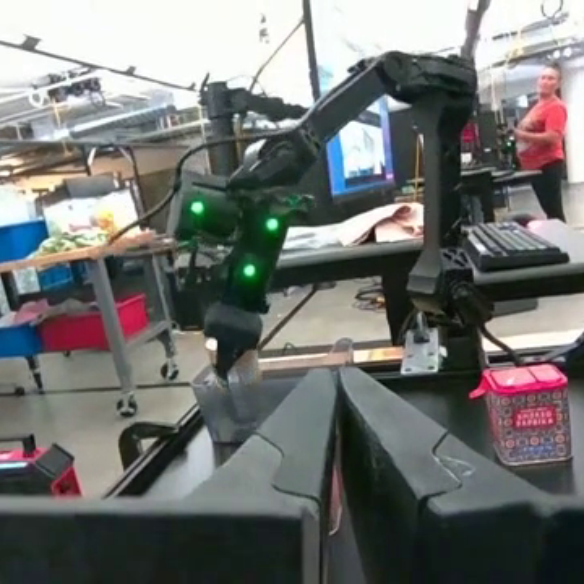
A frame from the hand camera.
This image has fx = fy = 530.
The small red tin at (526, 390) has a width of 6.8 centimeters.
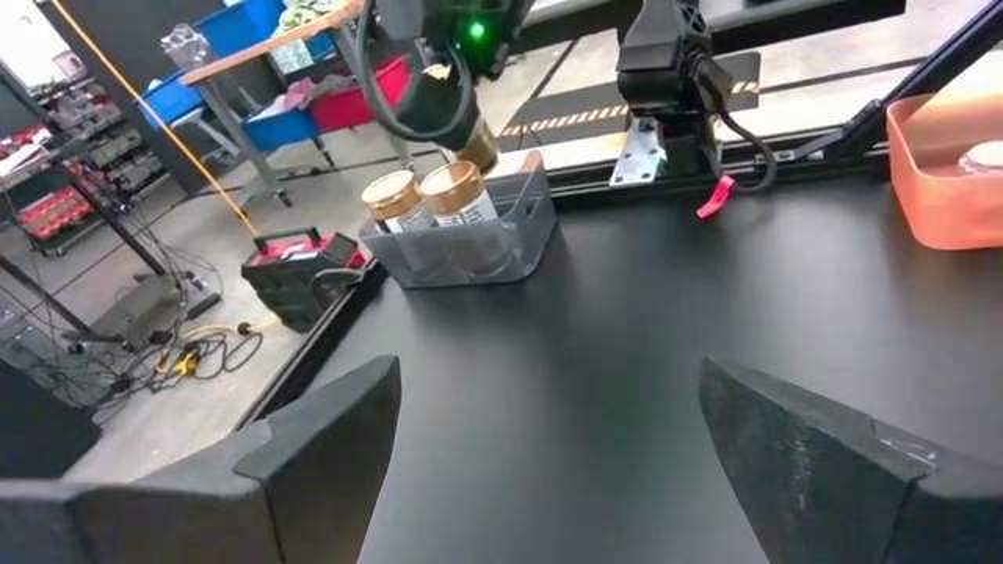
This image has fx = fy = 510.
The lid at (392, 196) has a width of 5.5 centimeters.
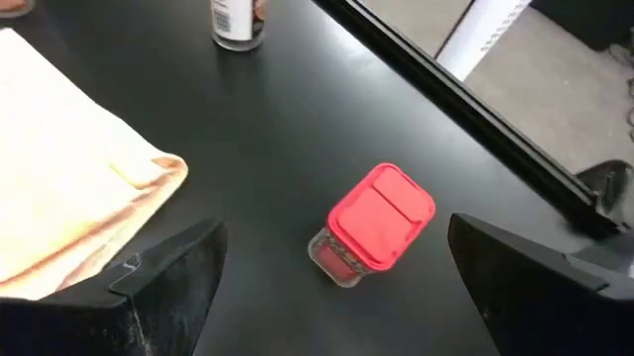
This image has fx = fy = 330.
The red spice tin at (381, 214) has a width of 4.8 centimeters.
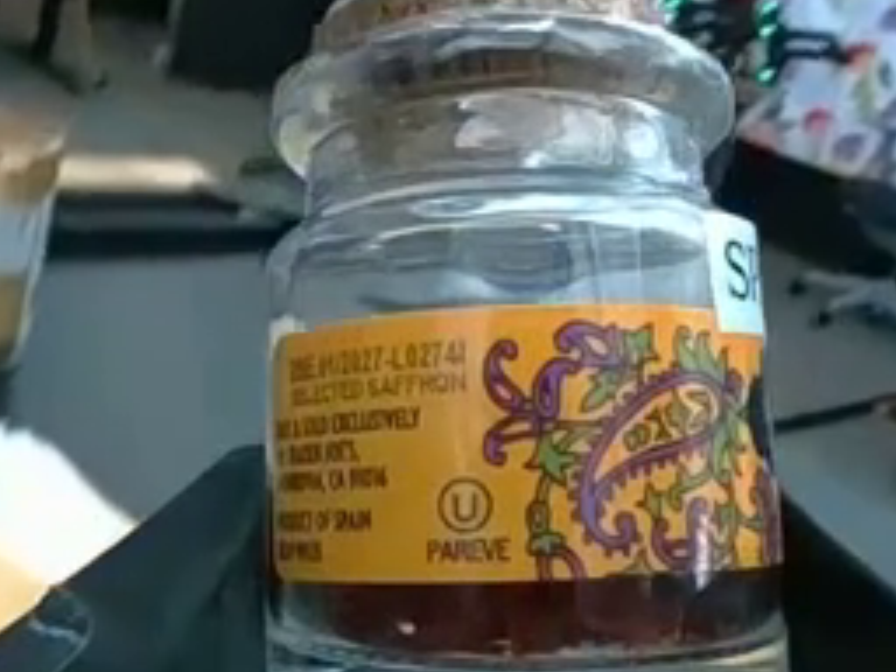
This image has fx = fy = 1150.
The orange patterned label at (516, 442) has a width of 1.9 centimeters.
